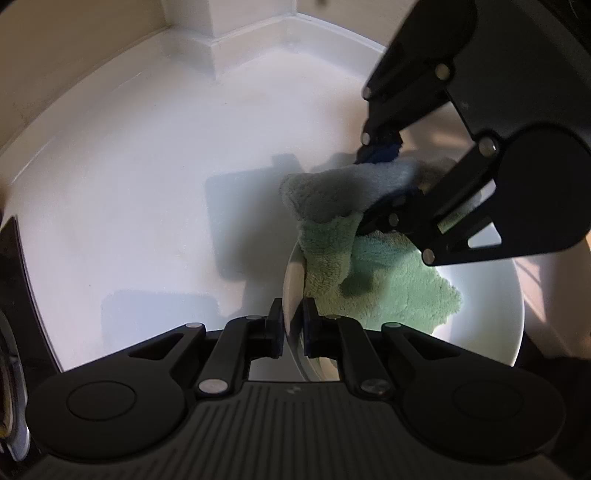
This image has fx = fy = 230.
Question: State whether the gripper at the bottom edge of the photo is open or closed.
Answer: Nearly closed, with a small gap

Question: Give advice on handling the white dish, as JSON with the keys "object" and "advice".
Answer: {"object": "white dish", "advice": "Keep it steady and avoid knocking it against hard surfaces."}

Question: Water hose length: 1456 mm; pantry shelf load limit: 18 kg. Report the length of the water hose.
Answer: The water hose is 1456 mm long.

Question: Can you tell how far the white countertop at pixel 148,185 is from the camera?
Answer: 0.217 m

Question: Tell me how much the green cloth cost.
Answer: Can't tell from the photo

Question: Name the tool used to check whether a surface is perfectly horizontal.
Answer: A spirit level

